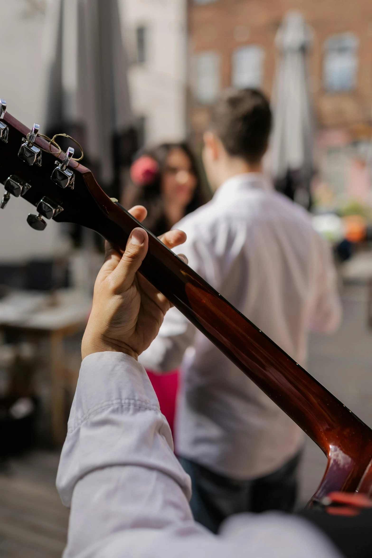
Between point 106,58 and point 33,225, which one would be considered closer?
point 33,225

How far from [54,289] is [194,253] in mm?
2086

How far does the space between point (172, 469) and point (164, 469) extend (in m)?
0.01

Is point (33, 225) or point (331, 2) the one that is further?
point (331, 2)

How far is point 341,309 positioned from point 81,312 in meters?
3.19

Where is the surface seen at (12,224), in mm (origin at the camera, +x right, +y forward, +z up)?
(-1435, 3678, 452)

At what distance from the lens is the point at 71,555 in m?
0.39

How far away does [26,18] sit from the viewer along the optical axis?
3.37m

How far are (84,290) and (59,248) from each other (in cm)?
134

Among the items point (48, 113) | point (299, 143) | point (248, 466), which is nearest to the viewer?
point (248, 466)

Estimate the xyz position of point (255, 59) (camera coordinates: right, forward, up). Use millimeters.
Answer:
(1793, 11477, 5650)

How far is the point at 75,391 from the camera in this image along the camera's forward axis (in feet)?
1.70

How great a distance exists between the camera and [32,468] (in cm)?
220

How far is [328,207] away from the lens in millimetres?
8828

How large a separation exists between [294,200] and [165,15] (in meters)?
6.82

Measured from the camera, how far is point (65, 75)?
2113 mm

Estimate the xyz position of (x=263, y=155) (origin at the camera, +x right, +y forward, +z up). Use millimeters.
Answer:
(241, 1380, 381)

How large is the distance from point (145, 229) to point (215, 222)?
0.66m

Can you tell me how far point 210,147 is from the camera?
1382 millimetres

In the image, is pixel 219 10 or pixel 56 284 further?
pixel 219 10

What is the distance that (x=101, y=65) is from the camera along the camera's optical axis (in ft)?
7.26

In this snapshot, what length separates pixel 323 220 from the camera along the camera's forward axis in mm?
6688

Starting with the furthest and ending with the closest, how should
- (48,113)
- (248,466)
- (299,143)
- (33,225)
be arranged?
(299,143) > (48,113) > (248,466) > (33,225)
